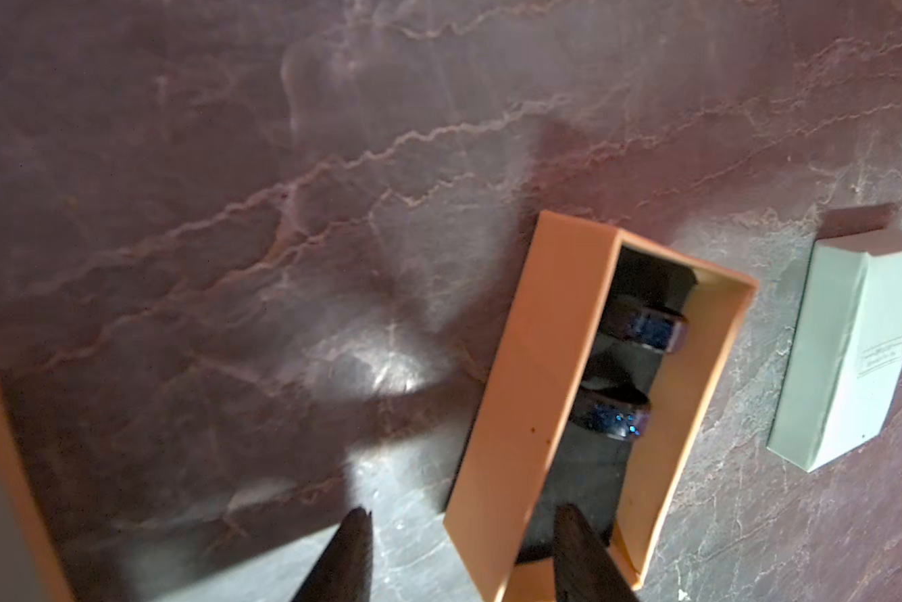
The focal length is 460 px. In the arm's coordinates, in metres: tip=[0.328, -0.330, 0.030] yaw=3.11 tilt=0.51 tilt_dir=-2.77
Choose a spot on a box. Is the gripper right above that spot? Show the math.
Box: pixel (866, 281)
Where the gripper would land: (431, 478)
Gap right in the image ~ 0.149 m
Gap up in the image ~ 0.030 m
Image right, in the arm's axes = (cos(yaw), sin(yaw)) = (cos(3.11), sin(3.11)) = (-1.000, 0.032)
Image up, in the arm's axes = (-sin(yaw), cos(yaw)) = (-0.032, -1.000)
Move = gap right * image right + gap up * image up = 0.149 * (-1.000, 0.032) + 0.030 * (-0.032, -1.000) = (-0.150, -0.025) m
Target = tip + move = (0.328, -0.330) + (-0.150, -0.025) = (0.178, -0.355) m
Distance to move = sqrt((-0.150)**2 + (-0.025)**2) = 0.152 m
Lined up (within 0.02 m)? 0.152 >= 0.02, so no
